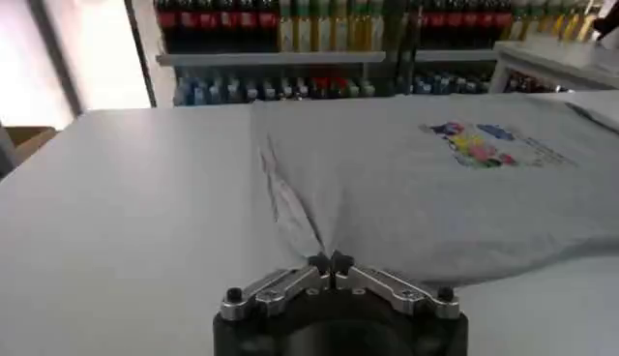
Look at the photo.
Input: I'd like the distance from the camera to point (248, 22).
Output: 116.4 centimetres
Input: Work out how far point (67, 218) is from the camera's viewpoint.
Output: 30.3 centimetres
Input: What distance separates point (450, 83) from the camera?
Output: 141.7 centimetres
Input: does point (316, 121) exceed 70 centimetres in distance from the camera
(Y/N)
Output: N
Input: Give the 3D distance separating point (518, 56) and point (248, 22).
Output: 96.6 centimetres
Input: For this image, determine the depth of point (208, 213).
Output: 31.4 centimetres
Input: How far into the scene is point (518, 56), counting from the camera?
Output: 109.8 centimetres
